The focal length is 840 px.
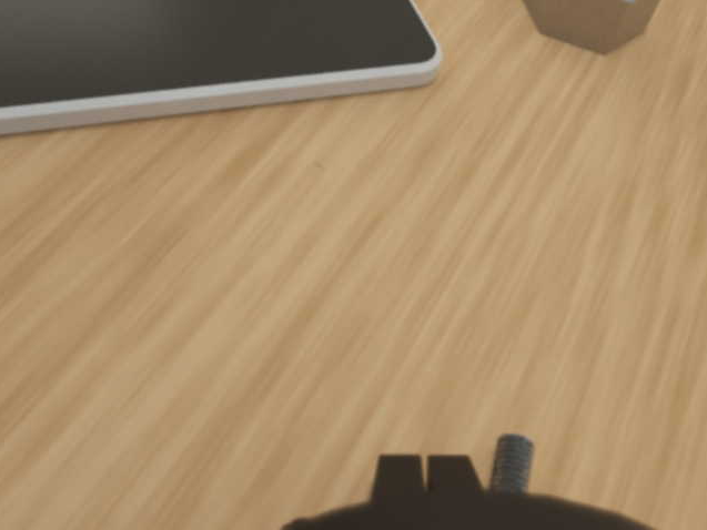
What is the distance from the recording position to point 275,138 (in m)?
0.222

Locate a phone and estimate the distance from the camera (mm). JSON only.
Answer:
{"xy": [145, 58], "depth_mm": 221}

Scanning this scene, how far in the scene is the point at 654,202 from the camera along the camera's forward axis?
9.08 inches

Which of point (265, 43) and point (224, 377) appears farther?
point (265, 43)

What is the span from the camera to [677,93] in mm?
262

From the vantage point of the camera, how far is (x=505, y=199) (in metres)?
0.222

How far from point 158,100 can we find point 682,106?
15.8 cm

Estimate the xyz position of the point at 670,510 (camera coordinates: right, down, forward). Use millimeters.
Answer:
(67, 52, 176)

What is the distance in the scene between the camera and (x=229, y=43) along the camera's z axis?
229 millimetres

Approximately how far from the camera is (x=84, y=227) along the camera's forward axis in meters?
0.196

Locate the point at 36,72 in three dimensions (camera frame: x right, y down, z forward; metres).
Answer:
(-0.079, -0.048, 0.211)

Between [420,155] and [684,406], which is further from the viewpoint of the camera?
[420,155]

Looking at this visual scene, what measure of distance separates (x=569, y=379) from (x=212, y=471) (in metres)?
0.083

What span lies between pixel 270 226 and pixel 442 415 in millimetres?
62

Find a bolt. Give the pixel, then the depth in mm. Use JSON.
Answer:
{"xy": [512, 462], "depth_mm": 166}

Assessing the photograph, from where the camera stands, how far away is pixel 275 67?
227mm

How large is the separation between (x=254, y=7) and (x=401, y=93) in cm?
4.8

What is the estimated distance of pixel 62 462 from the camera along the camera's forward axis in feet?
0.532
